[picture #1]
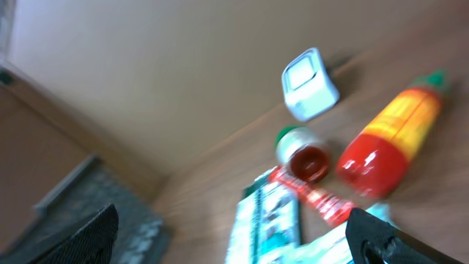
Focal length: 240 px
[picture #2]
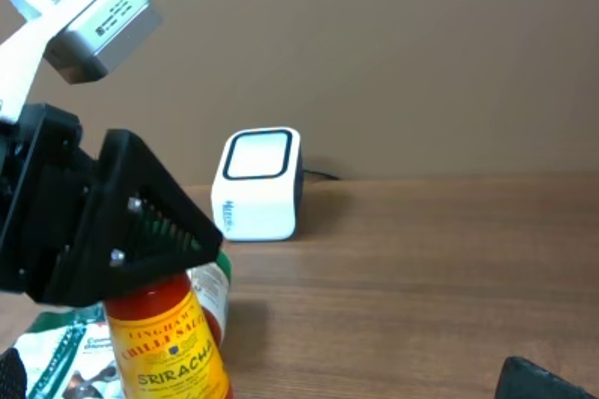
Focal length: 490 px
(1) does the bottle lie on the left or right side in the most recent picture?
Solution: left
